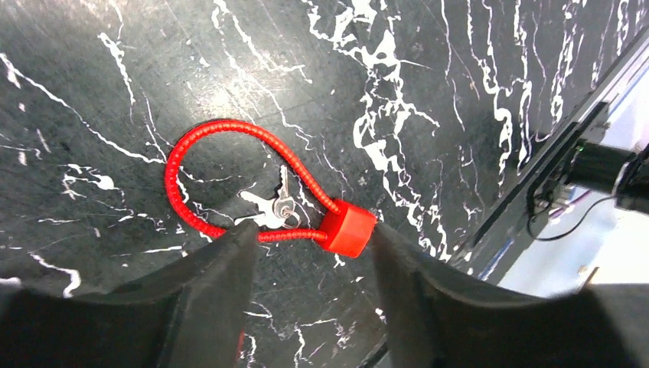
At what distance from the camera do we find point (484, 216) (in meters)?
0.374

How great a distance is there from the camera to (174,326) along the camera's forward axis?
0.064 m

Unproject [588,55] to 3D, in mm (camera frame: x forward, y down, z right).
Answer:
(391, -157, 323)

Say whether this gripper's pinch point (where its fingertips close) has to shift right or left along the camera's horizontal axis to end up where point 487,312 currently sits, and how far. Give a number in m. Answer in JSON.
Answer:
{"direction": "right", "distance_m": 0.027}

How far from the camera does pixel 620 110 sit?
0.529 metres

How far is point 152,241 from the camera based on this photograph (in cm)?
16.4

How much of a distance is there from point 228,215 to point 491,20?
0.828 ft

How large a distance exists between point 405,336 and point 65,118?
0.478 ft

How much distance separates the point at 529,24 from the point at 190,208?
32.8 centimetres

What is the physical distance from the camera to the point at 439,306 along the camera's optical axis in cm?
6.6

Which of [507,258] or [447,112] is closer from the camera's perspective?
[447,112]

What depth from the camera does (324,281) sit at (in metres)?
0.250

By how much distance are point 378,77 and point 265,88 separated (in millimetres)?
81

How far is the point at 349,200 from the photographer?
0.773 ft

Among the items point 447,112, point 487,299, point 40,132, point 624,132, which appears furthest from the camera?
point 624,132

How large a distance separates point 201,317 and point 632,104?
0.757 m

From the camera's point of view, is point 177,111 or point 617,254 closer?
point 177,111

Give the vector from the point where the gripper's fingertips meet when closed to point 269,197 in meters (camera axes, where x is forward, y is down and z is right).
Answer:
(0.046, -0.012, -0.027)

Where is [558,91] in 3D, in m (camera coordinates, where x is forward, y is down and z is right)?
(0.377, -0.110, 0.277)

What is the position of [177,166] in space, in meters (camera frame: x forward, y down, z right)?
(0.155, -0.010, -0.066)

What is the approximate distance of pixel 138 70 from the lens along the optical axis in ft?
0.449

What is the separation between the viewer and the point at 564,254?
631 mm

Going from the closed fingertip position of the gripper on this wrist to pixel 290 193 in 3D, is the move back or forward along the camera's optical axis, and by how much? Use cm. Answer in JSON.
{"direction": "forward", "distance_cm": 5.4}

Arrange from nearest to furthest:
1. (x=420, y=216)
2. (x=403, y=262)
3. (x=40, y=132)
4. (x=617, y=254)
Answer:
1. (x=403, y=262)
2. (x=40, y=132)
3. (x=420, y=216)
4. (x=617, y=254)

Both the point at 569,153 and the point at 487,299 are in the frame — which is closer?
the point at 487,299

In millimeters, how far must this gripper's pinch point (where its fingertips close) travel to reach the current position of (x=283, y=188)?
56

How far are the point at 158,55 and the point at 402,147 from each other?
17.4 cm
